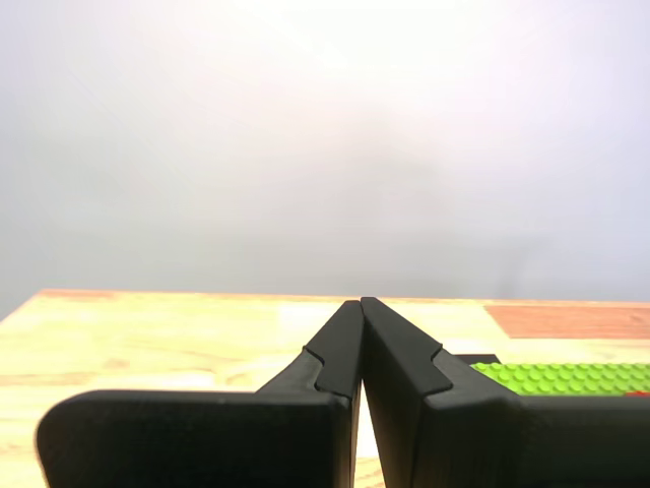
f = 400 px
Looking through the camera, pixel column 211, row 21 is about 33.5in away.
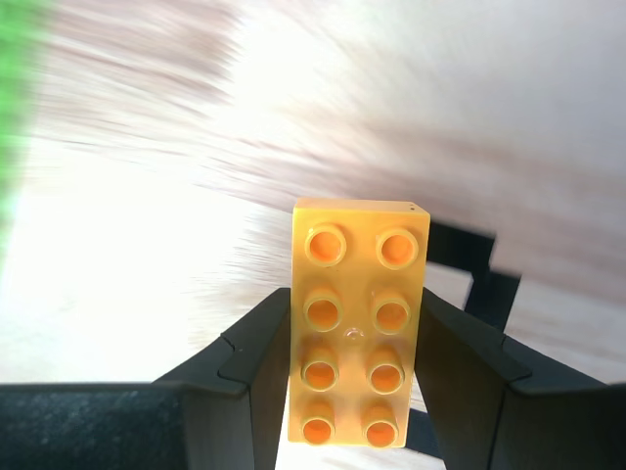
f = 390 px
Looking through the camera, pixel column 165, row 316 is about 7.1in away.
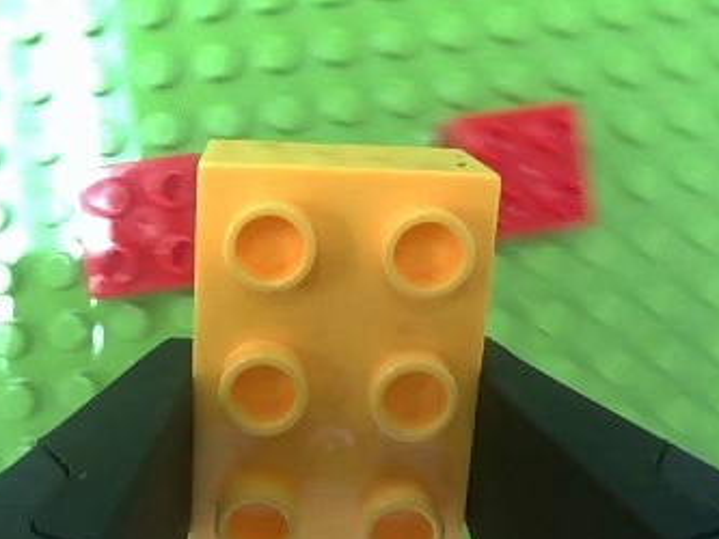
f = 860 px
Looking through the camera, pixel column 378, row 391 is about 3.7in away.
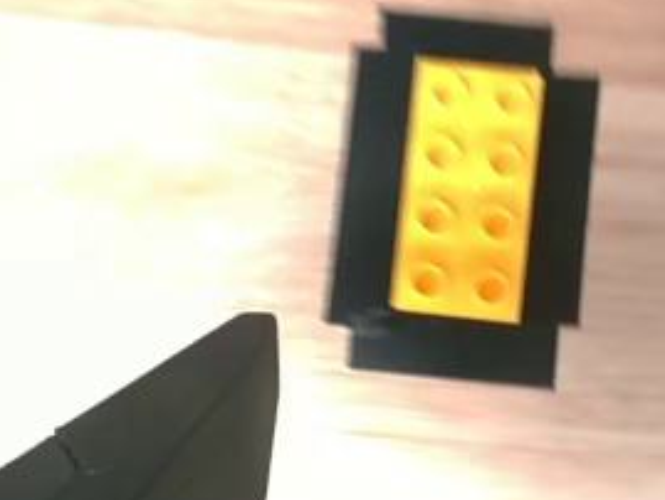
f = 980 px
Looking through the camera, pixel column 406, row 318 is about 10.9in away.
